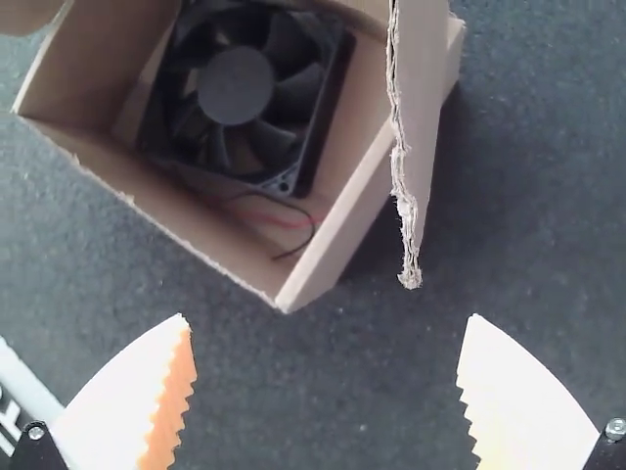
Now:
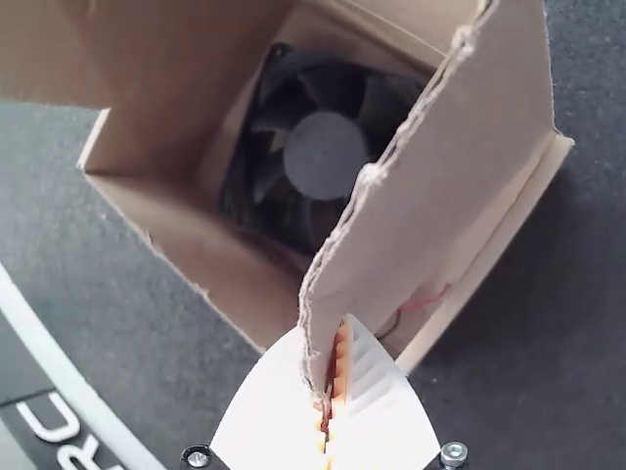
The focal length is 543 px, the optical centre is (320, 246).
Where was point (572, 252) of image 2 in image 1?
[471, 179]
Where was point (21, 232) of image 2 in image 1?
out of view
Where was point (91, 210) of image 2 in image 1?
[15, 170]
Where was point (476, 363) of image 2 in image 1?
[383, 290]
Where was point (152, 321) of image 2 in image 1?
[69, 274]
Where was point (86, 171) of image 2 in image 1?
[20, 114]
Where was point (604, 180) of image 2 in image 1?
[501, 113]
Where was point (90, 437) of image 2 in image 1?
[12, 403]
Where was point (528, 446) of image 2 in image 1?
[444, 375]
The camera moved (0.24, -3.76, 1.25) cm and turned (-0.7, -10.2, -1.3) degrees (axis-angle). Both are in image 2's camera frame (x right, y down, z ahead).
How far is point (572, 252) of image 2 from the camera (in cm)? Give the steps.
Match in image 1: (471, 179)
Lens distortion: too large to triangulate
Estimated depth ≈ 23.0 cm
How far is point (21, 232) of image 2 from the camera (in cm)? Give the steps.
Match in image 1: out of view, so can't triangulate
Estimated depth ≈ 39.1 cm
